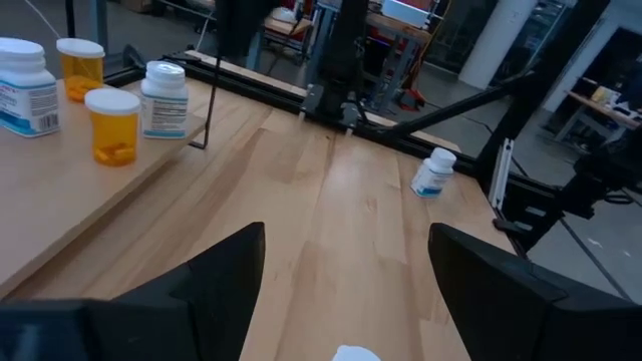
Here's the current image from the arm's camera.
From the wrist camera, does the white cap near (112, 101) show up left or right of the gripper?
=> Left, no doubt.
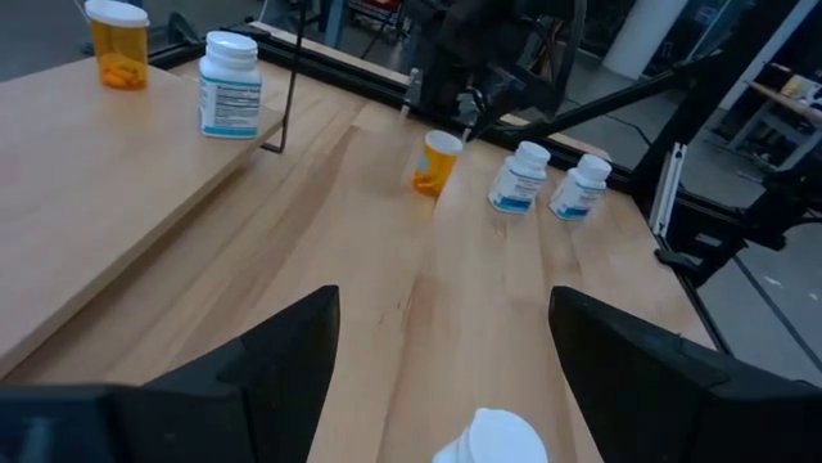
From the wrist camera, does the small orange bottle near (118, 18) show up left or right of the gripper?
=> Left, no doubt.
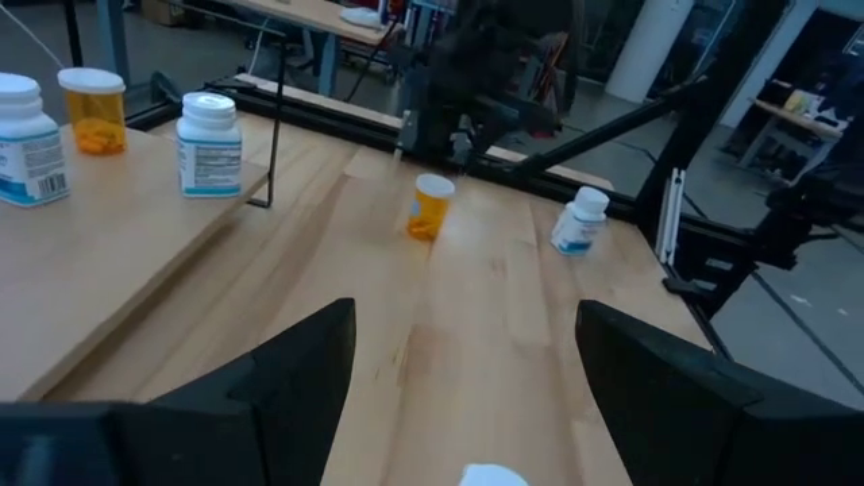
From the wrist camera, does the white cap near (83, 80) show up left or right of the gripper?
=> Left, no doubt.
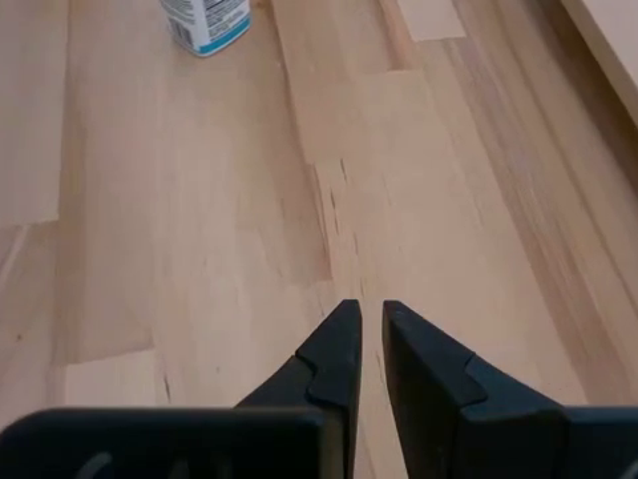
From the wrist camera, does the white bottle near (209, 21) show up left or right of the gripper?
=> Left, no doubt.
